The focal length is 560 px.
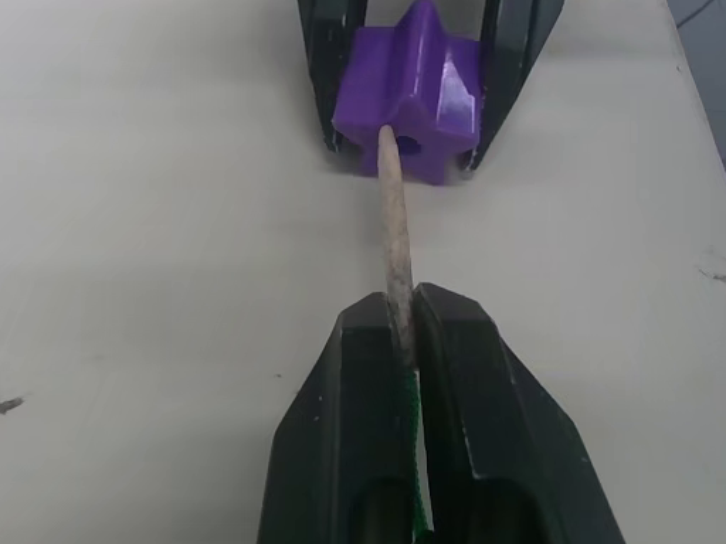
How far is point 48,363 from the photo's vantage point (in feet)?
0.38

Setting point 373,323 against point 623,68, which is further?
point 623,68

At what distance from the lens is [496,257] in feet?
0.44

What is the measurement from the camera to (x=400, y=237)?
11.2cm

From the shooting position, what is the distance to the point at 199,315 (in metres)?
0.12

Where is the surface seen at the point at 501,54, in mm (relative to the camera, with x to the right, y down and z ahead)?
(30, -47, 120)

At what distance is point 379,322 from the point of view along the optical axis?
0.08 meters

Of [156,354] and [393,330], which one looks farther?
[156,354]

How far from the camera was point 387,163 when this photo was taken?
0.400 feet

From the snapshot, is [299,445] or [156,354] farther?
[156,354]

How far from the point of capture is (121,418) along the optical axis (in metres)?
0.11

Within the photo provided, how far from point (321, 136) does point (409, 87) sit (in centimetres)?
3.4

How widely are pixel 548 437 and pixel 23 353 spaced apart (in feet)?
0.35

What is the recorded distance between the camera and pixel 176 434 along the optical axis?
0.11 meters

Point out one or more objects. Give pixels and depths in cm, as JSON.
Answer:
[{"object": "purple block", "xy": [413, 89], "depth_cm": 11.5}]

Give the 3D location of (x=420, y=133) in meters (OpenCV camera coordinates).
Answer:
(0.012, -0.030, 0.120)

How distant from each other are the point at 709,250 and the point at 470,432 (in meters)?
0.11
